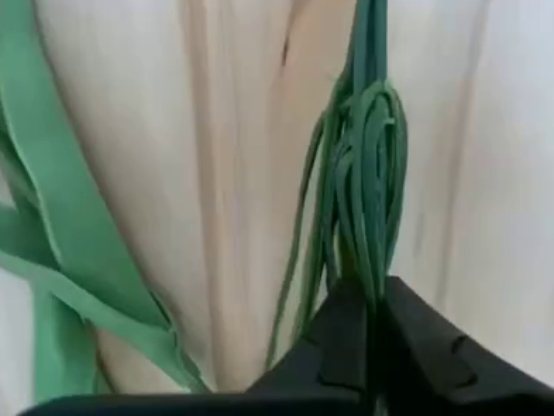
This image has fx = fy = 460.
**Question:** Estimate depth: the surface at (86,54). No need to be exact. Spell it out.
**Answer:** One hundred twenty-two millimetres

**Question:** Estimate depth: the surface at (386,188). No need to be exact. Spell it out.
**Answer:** One hundred nine millimetres

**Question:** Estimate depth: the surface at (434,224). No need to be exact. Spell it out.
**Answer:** One hundred thirty-three millimetres

